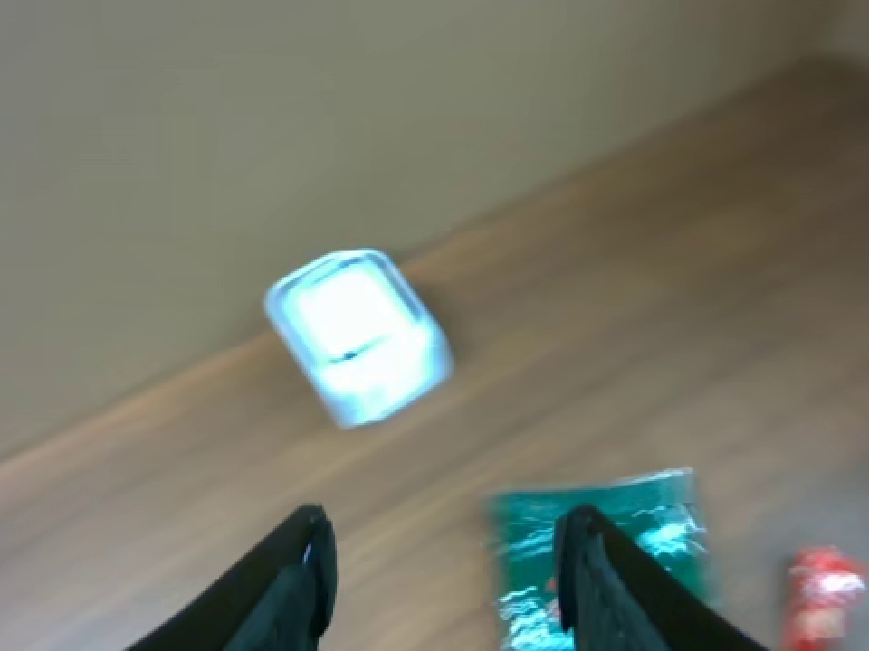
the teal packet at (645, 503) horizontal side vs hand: Right.
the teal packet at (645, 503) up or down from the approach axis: Down.
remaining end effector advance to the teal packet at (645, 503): 9.9 in.
